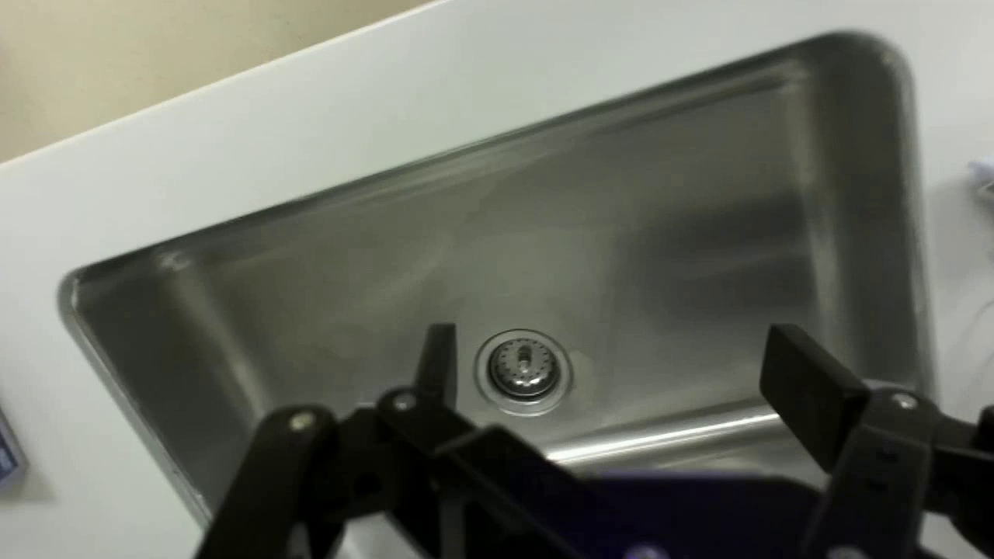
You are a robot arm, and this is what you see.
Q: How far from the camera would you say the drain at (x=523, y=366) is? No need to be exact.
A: 68 centimeters.
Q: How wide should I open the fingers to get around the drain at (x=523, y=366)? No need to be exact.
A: 11 centimeters.
